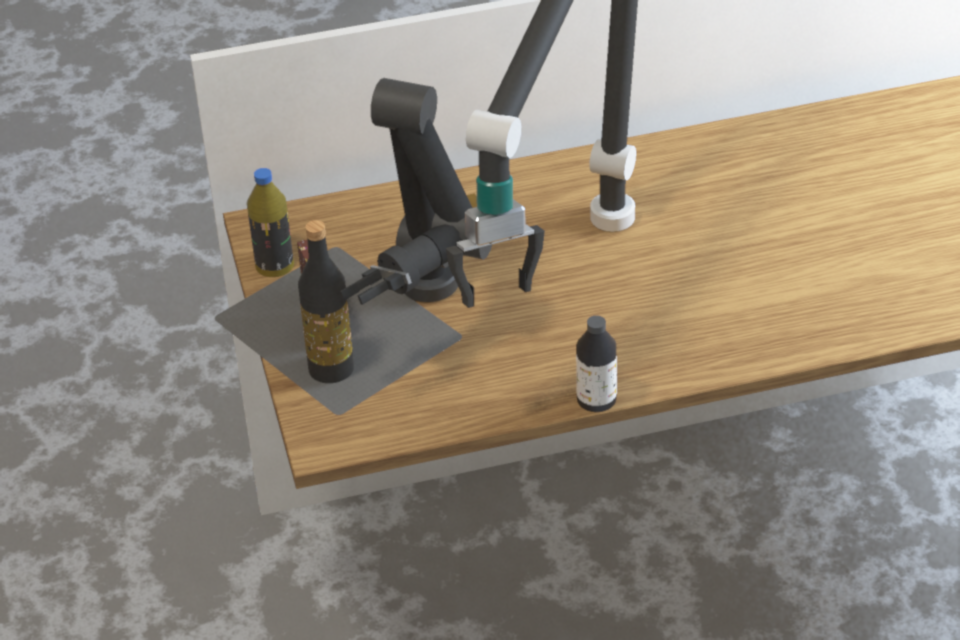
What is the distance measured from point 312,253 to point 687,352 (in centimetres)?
65.0

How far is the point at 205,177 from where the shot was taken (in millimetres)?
5356

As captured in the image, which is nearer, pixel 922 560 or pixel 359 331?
pixel 359 331

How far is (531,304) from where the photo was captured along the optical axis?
368.1cm

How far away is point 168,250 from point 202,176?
28.9 centimetres

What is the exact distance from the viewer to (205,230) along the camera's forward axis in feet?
17.06

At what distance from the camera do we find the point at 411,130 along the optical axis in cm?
340.1

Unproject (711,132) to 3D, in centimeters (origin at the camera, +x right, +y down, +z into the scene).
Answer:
(43.0, -34.9, 402.6)

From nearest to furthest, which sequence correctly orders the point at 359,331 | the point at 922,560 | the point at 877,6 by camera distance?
1. the point at 359,331
2. the point at 877,6
3. the point at 922,560

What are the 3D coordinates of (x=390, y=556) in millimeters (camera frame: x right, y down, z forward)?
(-181, 479, 4388)

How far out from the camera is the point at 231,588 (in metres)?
4.34

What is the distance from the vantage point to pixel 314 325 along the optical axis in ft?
11.39

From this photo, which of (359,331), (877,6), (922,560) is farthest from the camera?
(922,560)

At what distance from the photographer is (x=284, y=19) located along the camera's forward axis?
587.0cm

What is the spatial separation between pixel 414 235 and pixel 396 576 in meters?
0.98

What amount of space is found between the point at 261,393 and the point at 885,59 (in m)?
1.37

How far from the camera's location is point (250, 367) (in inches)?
166.10

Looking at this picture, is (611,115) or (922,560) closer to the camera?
(611,115)

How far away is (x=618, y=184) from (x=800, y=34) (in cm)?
53.4

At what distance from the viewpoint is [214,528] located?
14.647ft

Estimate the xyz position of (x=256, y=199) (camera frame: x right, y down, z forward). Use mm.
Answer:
(-378, -204, 3665)

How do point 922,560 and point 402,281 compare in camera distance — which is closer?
point 402,281

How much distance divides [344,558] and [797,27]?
139.1cm
